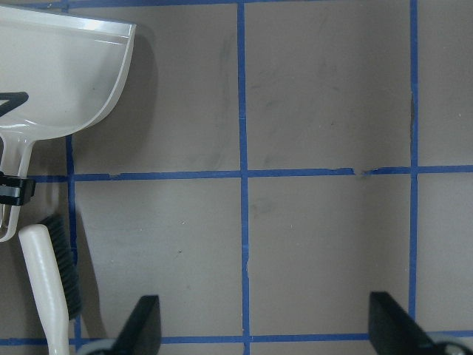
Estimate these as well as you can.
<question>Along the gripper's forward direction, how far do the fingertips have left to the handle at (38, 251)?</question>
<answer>Around 261mm.</answer>
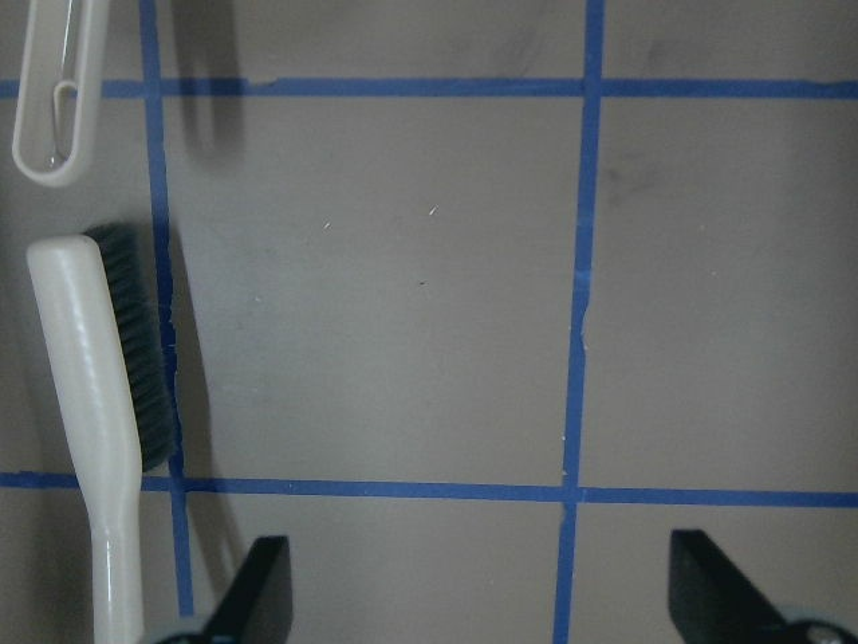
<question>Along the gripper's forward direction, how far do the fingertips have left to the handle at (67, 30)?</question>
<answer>Around 129mm.</answer>
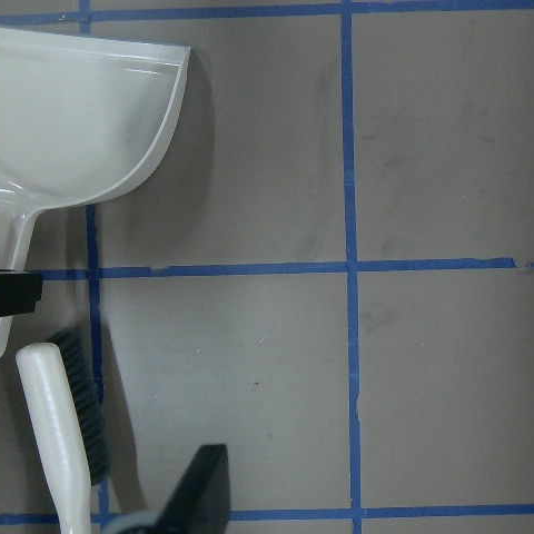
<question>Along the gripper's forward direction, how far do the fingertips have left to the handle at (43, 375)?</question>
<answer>Around 265mm.</answer>
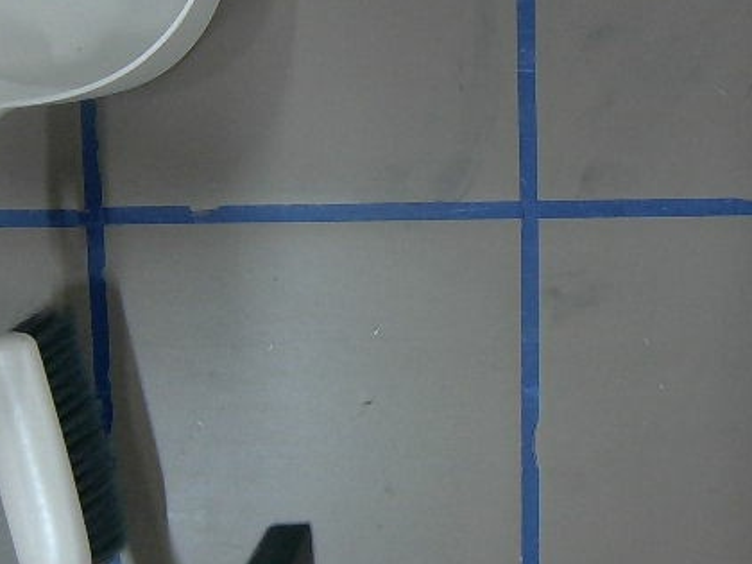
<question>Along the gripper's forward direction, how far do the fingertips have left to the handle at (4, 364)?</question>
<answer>Around 248mm.</answer>
